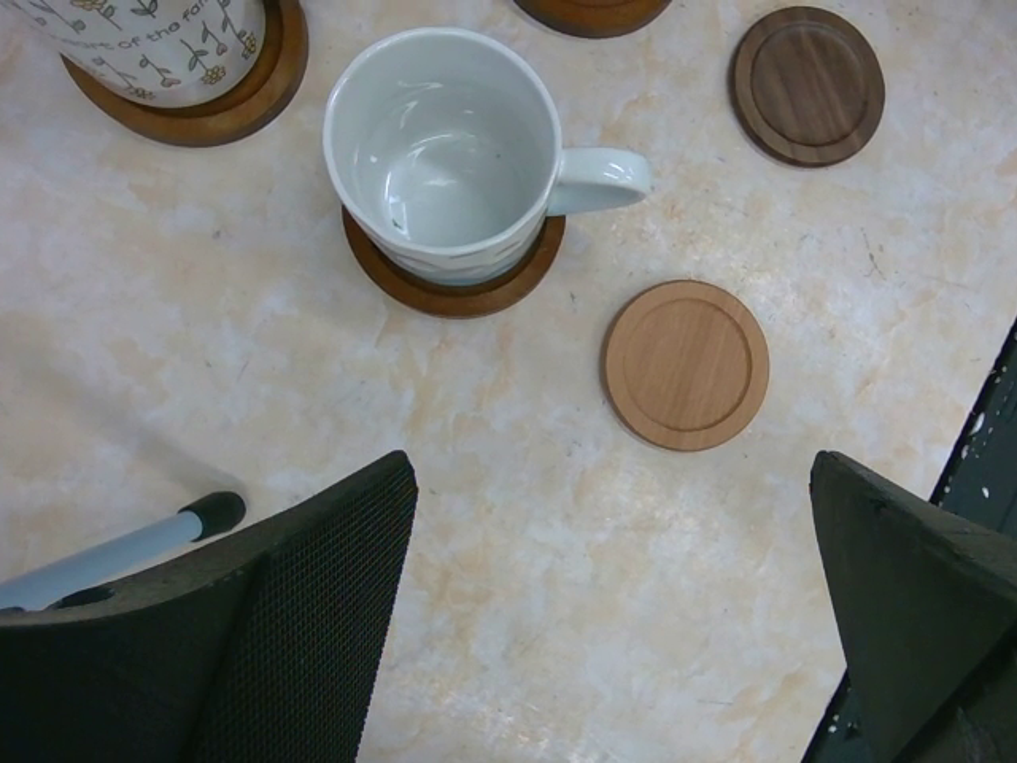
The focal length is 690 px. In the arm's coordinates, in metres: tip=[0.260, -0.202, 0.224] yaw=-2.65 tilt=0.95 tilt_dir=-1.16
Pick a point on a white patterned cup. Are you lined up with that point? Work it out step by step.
White patterned cup: at (167, 51)
Going straight down, the gripper lands at: (565, 449)
Error right in the picture ≈ -0.168 m
Error up in the picture ≈ 0.161 m
Picture right, in the arm's axes = (cos(yaw), sin(yaw)) = (cos(-2.65), sin(-2.65)) = (-0.882, -0.472)
Picture up, in the arm's axes = (-sin(yaw), cos(yaw)) = (0.472, -0.882)
Move = error right × picture right + error up × picture up = -0.168 × (-0.882, -0.472) + 0.161 × (0.472, -0.882) = (0.224, -0.063) m
Goal = tip + move = (0.260, -0.202) + (0.224, -0.063) = (0.484, -0.265) m
Distance to move = √(0.224² + (-0.063)²) = 0.233 m
Lined up (within 0.02 m)? 0.233 ≥ 0.02, so no
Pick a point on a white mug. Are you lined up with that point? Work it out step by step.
White mug: at (453, 167)
Going straight down, the gripper lands at: (565, 449)
Error right in the picture ≈ -0.059 m
Error up in the picture ≈ 0.140 m
Picture right, in the arm's axes = (cos(yaw), sin(yaw)) = (cos(-2.65), sin(-2.65)) = (-0.882, -0.472)
Picture up, in the arm's axes = (-sin(yaw), cos(yaw)) = (0.472, -0.882)
Move = error right × picture right + error up × picture up = -0.059 × (-0.882, -0.472) + 0.140 × (0.472, -0.882) = (0.118, -0.096) m
Goal = tip + move = (0.260, -0.202) + (0.118, -0.096) = (0.378, -0.298) m
Distance to move = √(0.118² + (-0.096)²) = 0.152 m
Lined up (within 0.02 m)? 0.152 ≥ 0.02, so no
